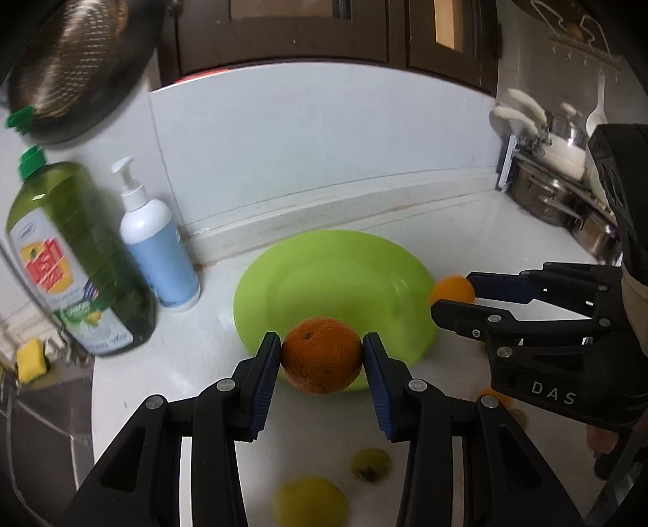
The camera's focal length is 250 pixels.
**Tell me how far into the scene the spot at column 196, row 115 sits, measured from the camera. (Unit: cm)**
21.4 cm

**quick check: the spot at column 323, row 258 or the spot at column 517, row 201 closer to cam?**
The spot at column 323, row 258

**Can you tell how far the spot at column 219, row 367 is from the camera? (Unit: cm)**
21.7 cm

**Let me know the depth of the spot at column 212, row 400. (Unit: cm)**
6.6 cm

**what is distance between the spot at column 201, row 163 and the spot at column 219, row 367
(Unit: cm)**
23.4 cm

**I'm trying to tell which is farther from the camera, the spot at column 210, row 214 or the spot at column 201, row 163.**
The spot at column 210, row 214

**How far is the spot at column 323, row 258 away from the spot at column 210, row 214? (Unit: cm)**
16.4 cm

